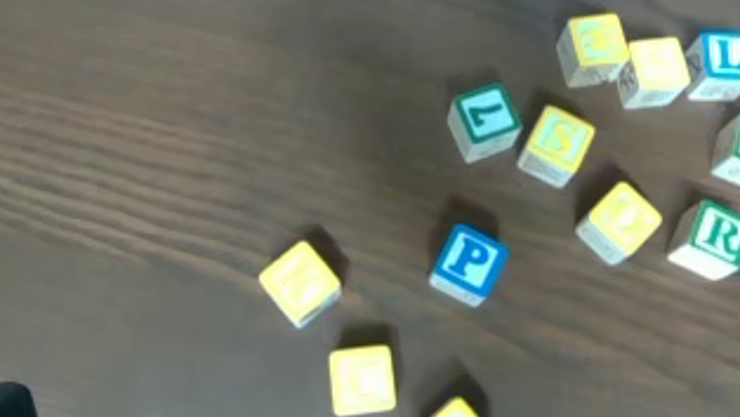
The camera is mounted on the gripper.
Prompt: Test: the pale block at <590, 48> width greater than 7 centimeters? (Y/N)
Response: N

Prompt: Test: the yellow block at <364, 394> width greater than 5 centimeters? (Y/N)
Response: N

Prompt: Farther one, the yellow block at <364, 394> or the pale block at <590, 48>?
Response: the pale block

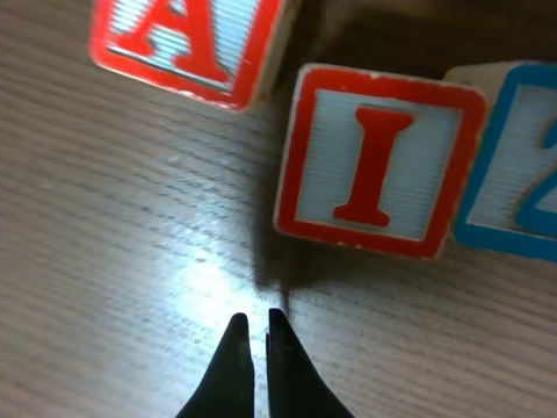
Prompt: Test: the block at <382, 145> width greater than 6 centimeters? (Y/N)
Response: N

